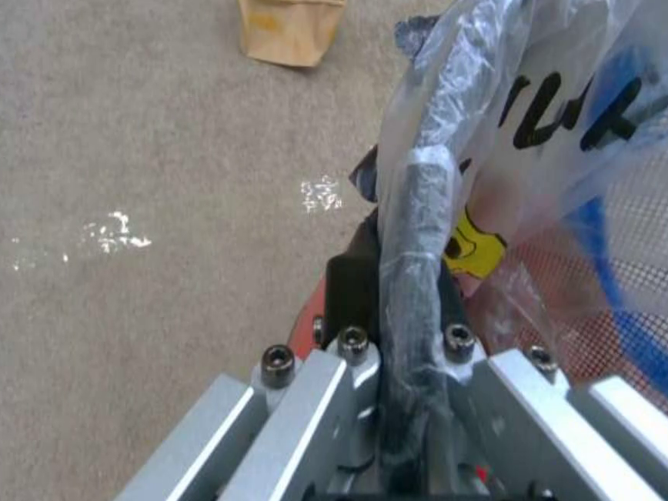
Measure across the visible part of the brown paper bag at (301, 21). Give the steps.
Real span ≈ 14.4 cm
Opposite edges: (240, 16), (337, 24)
Span in pixels = √((337 - 240)² + (24 - 16)²) = 97 px
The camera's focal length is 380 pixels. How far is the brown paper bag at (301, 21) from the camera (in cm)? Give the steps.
Depth = focal length · real span / span in pixels = 380 · 14.4 / 97 = 56.4 cm
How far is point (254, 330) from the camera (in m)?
0.449
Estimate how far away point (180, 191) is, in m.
0.483
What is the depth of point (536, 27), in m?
0.126
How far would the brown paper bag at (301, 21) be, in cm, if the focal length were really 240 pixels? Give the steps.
Depth = focal length · real span / span in pixels = 240 · 14.4 / 97 = 35.6 cm
